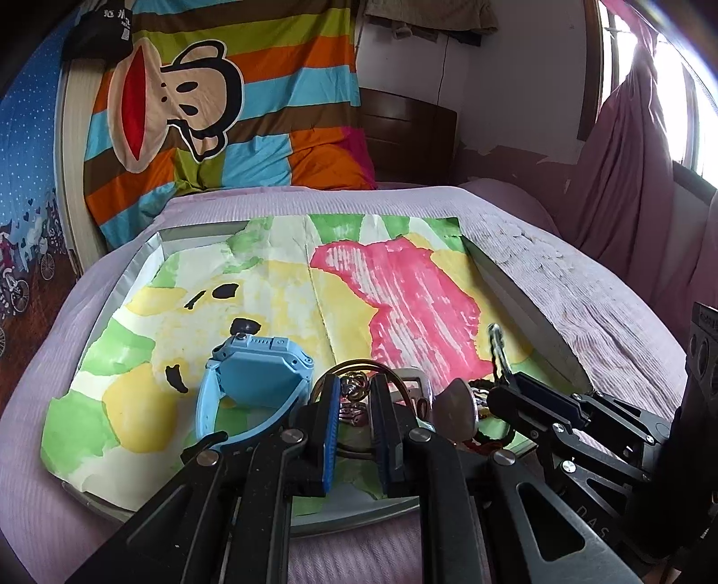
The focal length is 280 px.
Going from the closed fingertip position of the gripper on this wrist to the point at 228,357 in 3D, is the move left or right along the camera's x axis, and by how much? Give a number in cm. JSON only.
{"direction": "left", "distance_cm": 6.1}

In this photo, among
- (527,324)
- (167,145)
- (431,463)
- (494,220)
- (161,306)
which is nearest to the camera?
(431,463)

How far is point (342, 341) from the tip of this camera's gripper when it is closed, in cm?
6.8

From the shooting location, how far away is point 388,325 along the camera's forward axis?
0.714 feet

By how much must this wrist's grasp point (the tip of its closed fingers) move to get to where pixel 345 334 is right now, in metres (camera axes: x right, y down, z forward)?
(-0.007, -0.019, 0.071)

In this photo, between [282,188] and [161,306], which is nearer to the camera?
[161,306]

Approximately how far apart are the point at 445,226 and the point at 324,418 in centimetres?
28.6

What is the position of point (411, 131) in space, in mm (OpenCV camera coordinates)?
(325, -1029, 1302)

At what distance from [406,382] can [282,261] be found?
166mm

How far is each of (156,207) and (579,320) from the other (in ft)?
4.026

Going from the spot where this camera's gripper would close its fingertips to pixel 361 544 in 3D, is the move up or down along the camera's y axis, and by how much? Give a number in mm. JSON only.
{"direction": "down", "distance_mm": 73}

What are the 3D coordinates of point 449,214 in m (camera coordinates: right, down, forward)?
(0.138, -0.143, 0.365)

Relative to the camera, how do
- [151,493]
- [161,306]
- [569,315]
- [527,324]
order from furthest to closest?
[569,315] → [527,324] → [161,306] → [151,493]

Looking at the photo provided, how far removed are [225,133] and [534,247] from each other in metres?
1.206

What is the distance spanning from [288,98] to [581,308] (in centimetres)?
130.3

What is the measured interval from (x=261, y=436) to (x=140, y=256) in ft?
0.669

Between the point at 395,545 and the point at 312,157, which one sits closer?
the point at 395,545

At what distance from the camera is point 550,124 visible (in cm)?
76.1

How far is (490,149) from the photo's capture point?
1.175m

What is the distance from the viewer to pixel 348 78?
0.999 meters

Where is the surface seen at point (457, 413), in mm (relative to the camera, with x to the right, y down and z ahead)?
(51, 49, 123)

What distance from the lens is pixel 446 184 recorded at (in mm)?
1531

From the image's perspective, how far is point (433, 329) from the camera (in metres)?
0.222

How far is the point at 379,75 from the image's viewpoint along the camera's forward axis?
1.099 m

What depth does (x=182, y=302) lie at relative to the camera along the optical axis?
0.196m

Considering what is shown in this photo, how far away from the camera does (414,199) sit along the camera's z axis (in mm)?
391

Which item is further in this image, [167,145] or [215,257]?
[167,145]
